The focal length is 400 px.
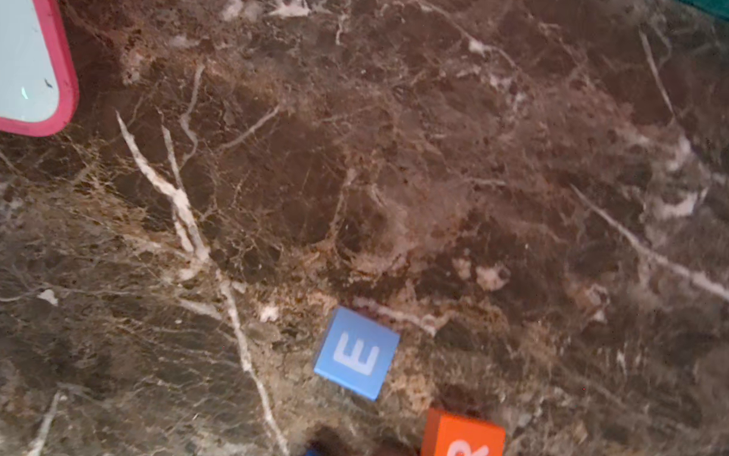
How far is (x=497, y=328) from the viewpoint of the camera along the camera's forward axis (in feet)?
0.68

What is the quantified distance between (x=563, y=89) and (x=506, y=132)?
39 millimetres

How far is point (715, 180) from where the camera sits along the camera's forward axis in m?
0.25

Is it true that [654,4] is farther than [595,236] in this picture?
Yes

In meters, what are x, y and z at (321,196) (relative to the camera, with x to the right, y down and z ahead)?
(-0.022, -0.014, 0.198)

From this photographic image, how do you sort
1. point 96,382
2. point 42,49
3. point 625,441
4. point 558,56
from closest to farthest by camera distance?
point 42,49 < point 96,382 < point 625,441 < point 558,56

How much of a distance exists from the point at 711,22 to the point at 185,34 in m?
0.28

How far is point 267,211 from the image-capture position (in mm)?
190

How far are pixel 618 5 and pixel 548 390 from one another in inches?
7.58

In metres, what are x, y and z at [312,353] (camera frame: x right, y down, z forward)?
(-0.025, 0.055, 0.183)

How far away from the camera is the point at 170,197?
0.591ft

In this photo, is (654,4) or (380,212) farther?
(654,4)

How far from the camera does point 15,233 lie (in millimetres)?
160

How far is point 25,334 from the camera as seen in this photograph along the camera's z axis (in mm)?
154

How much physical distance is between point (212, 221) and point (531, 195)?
15.9 centimetres

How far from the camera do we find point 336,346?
0.17 meters

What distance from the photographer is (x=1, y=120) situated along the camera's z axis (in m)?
0.15

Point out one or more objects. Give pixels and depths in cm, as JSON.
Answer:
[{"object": "glossy marble table", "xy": [564, 125], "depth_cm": 23.4}]
